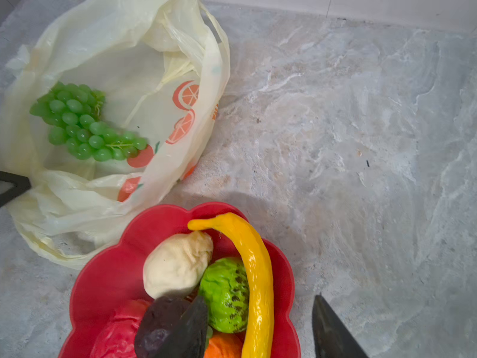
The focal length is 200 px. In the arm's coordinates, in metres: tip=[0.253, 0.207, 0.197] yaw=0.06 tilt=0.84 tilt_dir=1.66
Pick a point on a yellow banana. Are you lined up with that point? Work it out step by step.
Yellow banana: pixel (254, 263)
Where the gripper would land if lowered vertically: (260, 291)
Error right in the image ≈ -0.007 m
Error up in the image ≈ 0.024 m
Image right, in the arm's axes = (cos(yaw), sin(yaw)) = (cos(0.06), sin(0.06)) = (0.998, 0.060)
Image up, in the arm's axes = (-sin(yaw), cos(yaw)) = (-0.060, 0.998)
Move = error right · image right + error up · image up = -0.007 · (0.998, 0.060) + 0.024 · (-0.060, 0.998) = (-0.008, 0.024) m
New position = tip + move = (0.253, 0.207) + (-0.008, 0.024) = (0.245, 0.231) m
Distance to move = √((-0.008)² + 0.024²) = 0.025 m
Lined up (within 0.02 m)? 0.025 ≥ 0.02, so no
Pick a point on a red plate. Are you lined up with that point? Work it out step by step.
Red plate: pixel (112, 272)
Where the gripper would land if lowered vertically: (260, 291)
Error right in the image ≈ -0.180 m
Error up in the image ≈ 0.020 m
Image right, in the arm's axes = (cos(yaw), sin(yaw)) = (cos(0.06), sin(0.06)) = (0.998, 0.060)
Image up, in the arm's axes = (-sin(yaw), cos(yaw)) = (-0.060, 0.998)
Move = error right · image right + error up · image up = -0.180 · (0.998, 0.060) + 0.020 · (-0.060, 0.998) = (-0.181, 0.009) m
New position = tip + move = (0.253, 0.207) + (-0.181, 0.009) = (0.072, 0.216) m
Distance to move = √((-0.181)² + 0.009²) = 0.181 m
Lined up (within 0.02 m)? 0.181 ≥ 0.02, so no
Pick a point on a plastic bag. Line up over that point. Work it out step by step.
Plastic bag: pixel (121, 46)
Where the gripper would land if lowered vertically: (260, 291)
Error right in the image ≈ -0.182 m
Error up in the image ≈ 0.284 m
Image right, in the arm's axes = (cos(yaw), sin(yaw)) = (cos(0.06), sin(0.06)) = (0.998, 0.060)
Image up, in the arm's axes = (-sin(yaw), cos(yaw)) = (-0.060, 0.998)
Move = error right · image right + error up · image up = -0.182 · (0.998, 0.060) + 0.284 · (-0.060, 0.998) = (-0.199, 0.273) m
New position = tip + move = (0.253, 0.207) + (-0.199, 0.273) = (0.054, 0.480) m
Distance to move = √((-0.199)² + 0.273²) = 0.338 m
Lined up before the move (within 0.02 m)? 0.338 ≥ 0.02, so no
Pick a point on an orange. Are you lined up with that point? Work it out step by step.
Orange: pixel (222, 346)
Where the gripper would land if lowered vertically: (260, 291)
Error right in the image ≈ -0.040 m
Error up in the image ≈ -0.049 m
Image right, in the arm's axes = (cos(yaw), sin(yaw)) = (cos(0.06), sin(0.06)) = (0.998, 0.060)
Image up, in the arm's axes = (-sin(yaw), cos(yaw)) = (-0.060, 0.998)
Move = error right · image right + error up · image up = -0.040 · (0.998, 0.060) + (-0.049) · (-0.060, 0.998) = (-0.037, -0.051) m
New position = tip + move = (0.253, 0.207) + (-0.037, -0.051) = (0.216, 0.156) m
Distance to move = √((-0.037)² + (-0.051)²) = 0.063 m
Lined up (within 0.02 m)? 0.063 ≥ 0.02, so no
